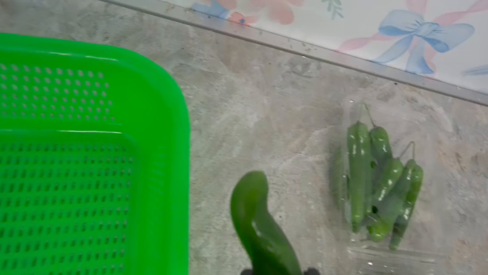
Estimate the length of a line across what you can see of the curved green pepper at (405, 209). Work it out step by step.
Physical size ~ 9.8 cm
Edges: (392, 249), (421, 167)
Apparent size = sqrt((421 - 392)**2 + (249 - 167)**2) = 87 px
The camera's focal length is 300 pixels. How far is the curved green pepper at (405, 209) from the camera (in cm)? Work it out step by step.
Distance from the camera = focal length * physical size / apparent size = 300 * 9.8 / 87 = 33.8 cm
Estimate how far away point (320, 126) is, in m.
0.40
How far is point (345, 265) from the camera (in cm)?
34.6
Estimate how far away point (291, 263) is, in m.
0.08
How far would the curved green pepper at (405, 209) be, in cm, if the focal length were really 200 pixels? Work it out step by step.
Distance from the camera = focal length * physical size / apparent size = 200 * 9.8 / 87 = 22.5 cm
